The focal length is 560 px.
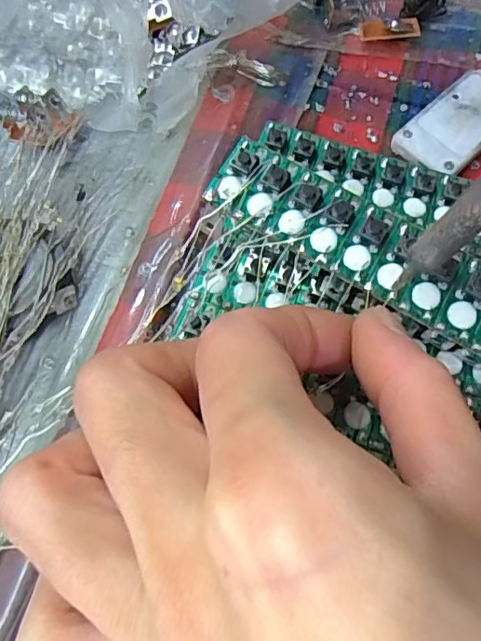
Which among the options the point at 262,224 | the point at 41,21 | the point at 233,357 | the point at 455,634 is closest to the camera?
the point at 455,634

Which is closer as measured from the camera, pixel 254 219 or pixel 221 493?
pixel 221 493

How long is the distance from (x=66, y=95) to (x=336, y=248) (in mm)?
127

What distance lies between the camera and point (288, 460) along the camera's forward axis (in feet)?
0.247

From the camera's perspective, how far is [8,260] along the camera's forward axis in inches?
6.55

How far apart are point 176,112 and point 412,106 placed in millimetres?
86

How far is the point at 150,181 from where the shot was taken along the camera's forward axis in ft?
0.624

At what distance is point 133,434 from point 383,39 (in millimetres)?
177

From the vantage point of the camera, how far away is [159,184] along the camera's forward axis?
7.44 inches

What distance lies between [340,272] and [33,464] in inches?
3.21

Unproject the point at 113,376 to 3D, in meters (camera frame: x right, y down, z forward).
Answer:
(-0.024, 0.010, 0.106)

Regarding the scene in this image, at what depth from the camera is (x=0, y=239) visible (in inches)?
6.63

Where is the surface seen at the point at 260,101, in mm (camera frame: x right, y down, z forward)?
(7, -80, 196)

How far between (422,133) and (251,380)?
0.430 feet

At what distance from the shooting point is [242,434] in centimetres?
8.2

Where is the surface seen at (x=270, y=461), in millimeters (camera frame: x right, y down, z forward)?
(4, 18, 76)

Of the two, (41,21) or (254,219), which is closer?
(254,219)

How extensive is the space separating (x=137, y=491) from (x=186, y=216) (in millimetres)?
104

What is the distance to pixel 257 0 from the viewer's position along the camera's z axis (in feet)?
0.582

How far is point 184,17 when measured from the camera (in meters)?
0.172

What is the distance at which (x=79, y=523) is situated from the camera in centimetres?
9.9

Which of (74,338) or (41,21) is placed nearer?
(74,338)

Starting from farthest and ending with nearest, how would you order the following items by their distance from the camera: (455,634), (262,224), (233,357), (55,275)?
(55,275), (262,224), (233,357), (455,634)
